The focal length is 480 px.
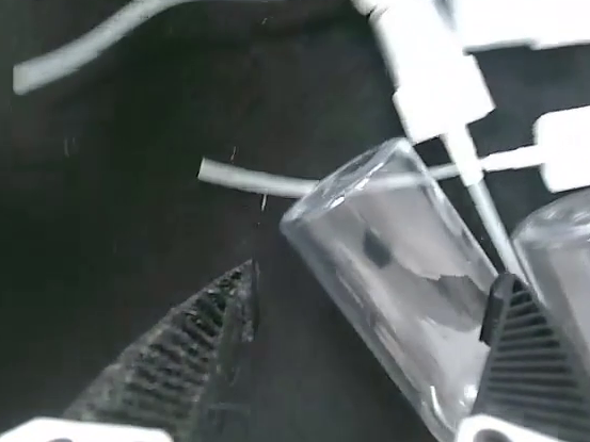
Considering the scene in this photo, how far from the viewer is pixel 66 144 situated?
0.16 meters

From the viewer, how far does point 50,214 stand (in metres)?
0.17

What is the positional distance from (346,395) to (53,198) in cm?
12.0

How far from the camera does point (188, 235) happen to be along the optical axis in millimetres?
164

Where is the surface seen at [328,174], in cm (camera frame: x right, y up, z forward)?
(1.1, 1.6, 16.1)

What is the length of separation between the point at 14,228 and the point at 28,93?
4.6 cm

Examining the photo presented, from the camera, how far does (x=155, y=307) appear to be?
0.17m

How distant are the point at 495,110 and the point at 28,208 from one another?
6.27 inches

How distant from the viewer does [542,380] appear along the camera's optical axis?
0.289 ft

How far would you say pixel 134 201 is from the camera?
164 millimetres

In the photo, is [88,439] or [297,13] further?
[297,13]

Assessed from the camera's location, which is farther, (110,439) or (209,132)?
(209,132)

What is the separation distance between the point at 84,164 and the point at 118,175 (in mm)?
12

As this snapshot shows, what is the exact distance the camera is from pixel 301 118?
6.27 inches

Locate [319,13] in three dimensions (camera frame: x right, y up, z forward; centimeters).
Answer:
(0.8, 6.7, 15.6)

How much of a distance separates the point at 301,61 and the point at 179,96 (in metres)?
0.04

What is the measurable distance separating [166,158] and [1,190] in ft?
0.19

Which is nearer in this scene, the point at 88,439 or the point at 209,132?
the point at 88,439

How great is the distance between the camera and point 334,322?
0.538 ft

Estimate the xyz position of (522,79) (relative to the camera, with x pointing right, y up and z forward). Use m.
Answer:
(0.073, 0.046, 0.156)

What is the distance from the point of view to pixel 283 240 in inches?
6.40
